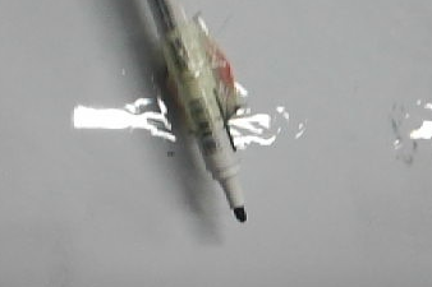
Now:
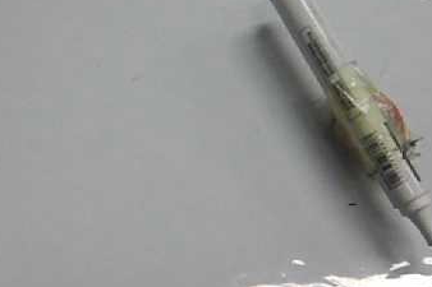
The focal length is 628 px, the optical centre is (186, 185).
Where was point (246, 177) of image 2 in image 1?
[69, 113]
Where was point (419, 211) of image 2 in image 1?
[228, 178]
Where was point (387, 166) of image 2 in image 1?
[208, 133]
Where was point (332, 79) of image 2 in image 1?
[172, 35]
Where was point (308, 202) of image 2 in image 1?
[129, 146]
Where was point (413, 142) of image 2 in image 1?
[237, 107]
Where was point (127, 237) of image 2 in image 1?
out of view
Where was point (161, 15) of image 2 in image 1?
out of view
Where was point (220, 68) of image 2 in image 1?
out of view
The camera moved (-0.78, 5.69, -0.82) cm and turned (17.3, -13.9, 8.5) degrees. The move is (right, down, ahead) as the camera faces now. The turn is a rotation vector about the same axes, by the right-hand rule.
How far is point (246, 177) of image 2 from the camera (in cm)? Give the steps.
In image 1: (69, 113)
Lens distortion: small
Corrected for the turn = (69, 113) rotated by (-17.3, 13.9, -8.5) degrees = (228, 311)
Disparity in y = 311 − 177 = 134 px
Pixels from centre = 311 − 185 = 126 px
Depth = (focal length × move down − pixels from centre × move ahead) / disparity = (628 × 5.69 − 126 × (-0.82)) / 134 = (3573.32 − (-103.32)) / 134 = 3676.64 / 134 = 27.4 cm
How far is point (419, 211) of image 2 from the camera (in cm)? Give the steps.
In image 1: (228, 178)
Lens distortion: small
Corrected for the turn = (228, 178) rotated by (-17.3, 13.9, -8.5) degrees = (406, 359)
Disparity in y = 359 − 211 = 148 px
Pixels from centre = 359 − 185 = 174 px
Depth = (focal length × move down − pixels from centre × move ahead) / disparity = (628 × 5.69 − 174 × (-0.82)) / 148 = (3573.32 − (-142.68)) / 148 = 3716 / 148 = 25.1 cm
